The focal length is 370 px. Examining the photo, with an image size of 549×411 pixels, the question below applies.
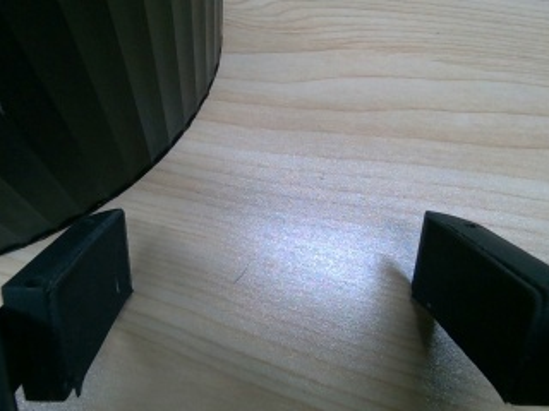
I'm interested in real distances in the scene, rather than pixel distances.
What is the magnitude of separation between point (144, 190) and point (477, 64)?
5.29 inches

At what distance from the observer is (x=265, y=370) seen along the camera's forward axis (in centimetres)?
9.1

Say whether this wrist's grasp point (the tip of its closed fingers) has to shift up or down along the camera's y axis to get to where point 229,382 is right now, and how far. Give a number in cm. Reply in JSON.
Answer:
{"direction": "down", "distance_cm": 3.6}

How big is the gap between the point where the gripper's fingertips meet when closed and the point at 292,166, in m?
0.022

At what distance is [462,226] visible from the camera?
0.084 m

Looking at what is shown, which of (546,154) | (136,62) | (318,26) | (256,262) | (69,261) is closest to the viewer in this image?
(69,261)

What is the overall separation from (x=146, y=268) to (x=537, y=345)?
0.086m

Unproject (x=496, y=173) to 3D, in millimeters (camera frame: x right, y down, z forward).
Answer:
(71, -10, 126)

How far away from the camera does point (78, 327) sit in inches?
2.42

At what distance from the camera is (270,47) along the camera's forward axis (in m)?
0.147

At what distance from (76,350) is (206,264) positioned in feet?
0.148

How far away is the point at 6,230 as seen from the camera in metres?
0.090

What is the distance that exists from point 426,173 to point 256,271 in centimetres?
6.4

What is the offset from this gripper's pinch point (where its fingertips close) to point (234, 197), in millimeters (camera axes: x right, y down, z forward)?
(-11, -9, 1)

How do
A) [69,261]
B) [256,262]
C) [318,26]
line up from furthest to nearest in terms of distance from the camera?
[318,26], [256,262], [69,261]

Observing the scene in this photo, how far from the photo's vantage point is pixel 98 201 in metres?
0.106

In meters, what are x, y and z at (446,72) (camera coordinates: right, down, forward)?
(0.065, -0.051, 0.148)

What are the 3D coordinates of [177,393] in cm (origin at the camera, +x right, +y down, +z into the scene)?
(-2.3, 4.5, 8.7)

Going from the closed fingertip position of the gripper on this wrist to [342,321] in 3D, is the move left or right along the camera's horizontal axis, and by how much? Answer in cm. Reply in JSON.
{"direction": "right", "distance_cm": 1.9}

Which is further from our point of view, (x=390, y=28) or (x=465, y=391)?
(x=390, y=28)

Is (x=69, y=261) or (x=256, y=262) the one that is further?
(x=256, y=262)

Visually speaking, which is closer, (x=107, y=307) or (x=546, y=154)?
(x=107, y=307)

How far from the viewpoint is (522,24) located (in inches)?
6.50

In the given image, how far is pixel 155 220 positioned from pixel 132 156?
2.0 cm

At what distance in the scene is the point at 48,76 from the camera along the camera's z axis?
66mm

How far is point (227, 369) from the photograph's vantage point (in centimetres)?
9.1
